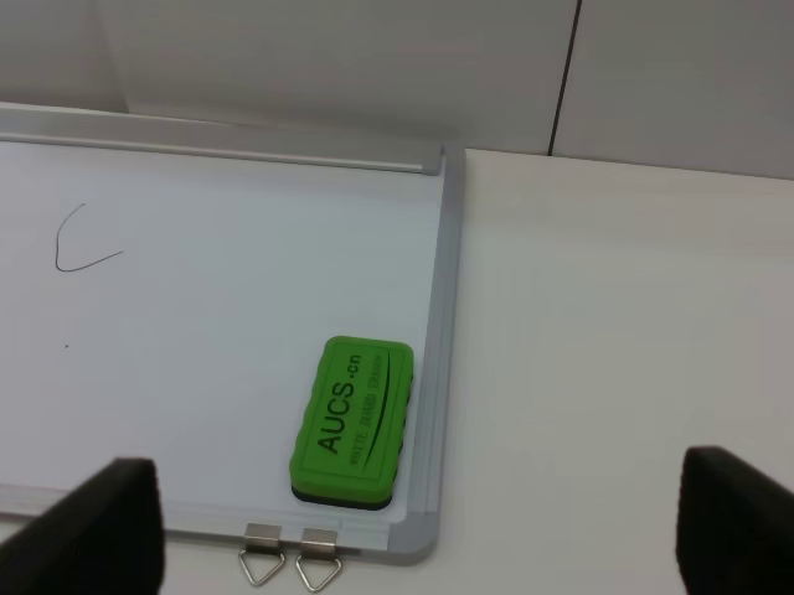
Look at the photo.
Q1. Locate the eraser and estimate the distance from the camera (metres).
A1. column 354, row 422, 0.435m

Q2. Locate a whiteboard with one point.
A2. column 223, row 322

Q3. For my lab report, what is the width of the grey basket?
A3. grey basket not visible

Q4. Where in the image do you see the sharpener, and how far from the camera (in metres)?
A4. not in view

